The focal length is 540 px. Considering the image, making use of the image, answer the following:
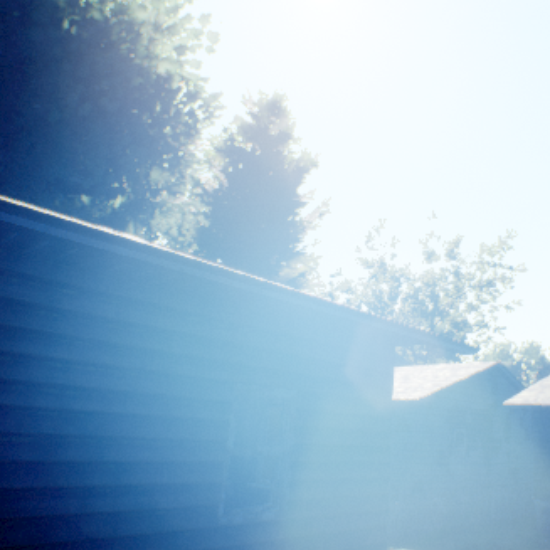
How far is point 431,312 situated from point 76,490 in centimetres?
4518

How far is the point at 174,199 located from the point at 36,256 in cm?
1923

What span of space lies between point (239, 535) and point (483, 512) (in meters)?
16.7

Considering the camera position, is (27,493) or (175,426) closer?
(27,493)

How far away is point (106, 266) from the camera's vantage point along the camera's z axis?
578 centimetres

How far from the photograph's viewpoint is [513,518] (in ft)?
69.9

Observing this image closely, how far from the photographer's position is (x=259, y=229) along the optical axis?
19.9 metres

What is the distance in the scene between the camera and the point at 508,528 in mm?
18682

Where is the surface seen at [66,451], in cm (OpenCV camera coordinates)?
(-189, 167, 556)

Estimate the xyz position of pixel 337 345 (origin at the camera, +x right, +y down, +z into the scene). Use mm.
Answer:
(981, 1064, 8036)

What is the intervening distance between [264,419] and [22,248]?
6.56m

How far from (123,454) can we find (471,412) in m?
20.0

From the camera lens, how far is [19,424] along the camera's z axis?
5362mm

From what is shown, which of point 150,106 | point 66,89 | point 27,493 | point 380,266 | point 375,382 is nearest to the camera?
point 27,493

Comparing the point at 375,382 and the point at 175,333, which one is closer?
the point at 175,333

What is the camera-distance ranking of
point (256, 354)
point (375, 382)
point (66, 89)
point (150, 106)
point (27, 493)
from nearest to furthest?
1. point (27, 493)
2. point (256, 354)
3. point (375, 382)
4. point (66, 89)
5. point (150, 106)

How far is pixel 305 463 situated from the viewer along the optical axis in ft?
24.0

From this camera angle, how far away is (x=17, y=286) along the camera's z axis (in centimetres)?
554

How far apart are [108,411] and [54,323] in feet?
3.33

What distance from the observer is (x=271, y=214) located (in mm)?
18842

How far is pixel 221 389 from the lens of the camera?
669cm

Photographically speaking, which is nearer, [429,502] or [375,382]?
[375,382]

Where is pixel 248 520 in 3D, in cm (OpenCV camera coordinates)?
(-27, 295, 662)
